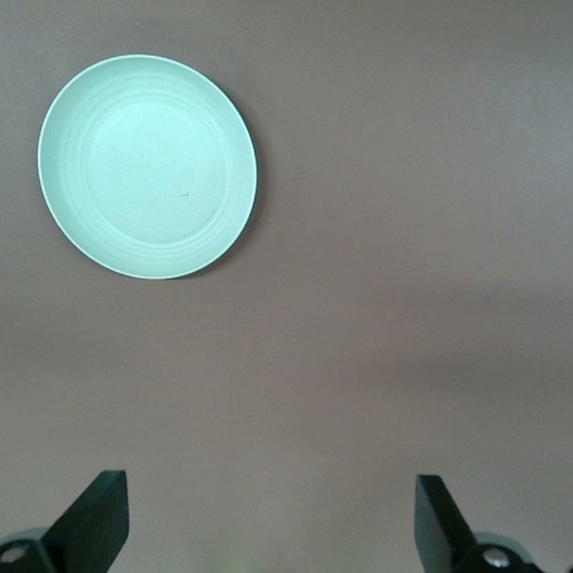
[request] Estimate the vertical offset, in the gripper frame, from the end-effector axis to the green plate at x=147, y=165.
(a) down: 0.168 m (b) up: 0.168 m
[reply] b
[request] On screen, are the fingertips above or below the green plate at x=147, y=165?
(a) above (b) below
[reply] b
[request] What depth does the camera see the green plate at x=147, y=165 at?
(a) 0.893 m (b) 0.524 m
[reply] b
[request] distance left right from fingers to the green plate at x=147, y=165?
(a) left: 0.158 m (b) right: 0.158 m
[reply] a
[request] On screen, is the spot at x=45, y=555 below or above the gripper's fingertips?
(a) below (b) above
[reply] a
